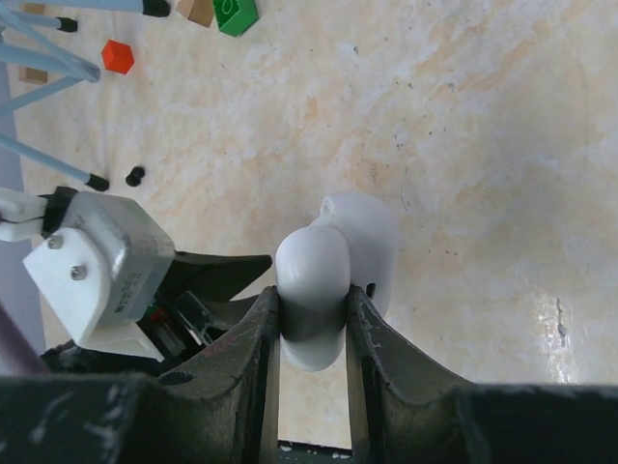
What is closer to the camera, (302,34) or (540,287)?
(540,287)

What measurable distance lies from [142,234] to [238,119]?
0.26m

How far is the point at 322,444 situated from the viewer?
354 mm

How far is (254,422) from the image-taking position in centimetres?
7.7

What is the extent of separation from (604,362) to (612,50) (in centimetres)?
16.8

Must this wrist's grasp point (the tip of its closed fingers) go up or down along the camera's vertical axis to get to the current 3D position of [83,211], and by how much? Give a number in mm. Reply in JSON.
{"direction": "up", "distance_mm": 29}

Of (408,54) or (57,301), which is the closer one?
(57,301)

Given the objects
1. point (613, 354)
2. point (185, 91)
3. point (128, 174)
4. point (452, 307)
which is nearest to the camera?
point (613, 354)

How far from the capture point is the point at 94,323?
0.518ft

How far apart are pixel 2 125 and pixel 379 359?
966mm

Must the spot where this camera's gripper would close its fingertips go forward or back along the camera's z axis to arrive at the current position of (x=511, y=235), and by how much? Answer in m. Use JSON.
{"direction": "forward", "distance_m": 0.099}

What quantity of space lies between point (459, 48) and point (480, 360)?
0.658ft

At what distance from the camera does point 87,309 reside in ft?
0.51

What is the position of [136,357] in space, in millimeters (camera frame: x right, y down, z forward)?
(-86, 63, 212)

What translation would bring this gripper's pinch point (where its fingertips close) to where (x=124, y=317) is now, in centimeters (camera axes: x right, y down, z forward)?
(-7.7, 1.3, 2.0)

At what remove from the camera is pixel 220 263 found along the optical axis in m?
0.28

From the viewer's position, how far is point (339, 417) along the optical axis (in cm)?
34.0

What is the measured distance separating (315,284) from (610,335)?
19.2 centimetres

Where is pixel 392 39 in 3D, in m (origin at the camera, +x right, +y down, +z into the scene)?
(0.059, -0.136, 0.293)

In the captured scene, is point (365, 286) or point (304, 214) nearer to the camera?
point (365, 286)

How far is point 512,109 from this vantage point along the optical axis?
24.4 centimetres

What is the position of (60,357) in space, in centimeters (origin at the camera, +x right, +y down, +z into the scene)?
(-12.3, 6.2, 21.0)

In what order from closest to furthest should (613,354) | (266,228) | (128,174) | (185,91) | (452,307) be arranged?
(613,354) < (452,307) < (266,228) < (185,91) < (128,174)

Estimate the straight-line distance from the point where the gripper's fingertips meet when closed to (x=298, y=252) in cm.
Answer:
3.0

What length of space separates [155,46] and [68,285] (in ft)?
1.34

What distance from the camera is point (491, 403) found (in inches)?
1.34

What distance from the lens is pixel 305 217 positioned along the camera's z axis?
13.89 inches
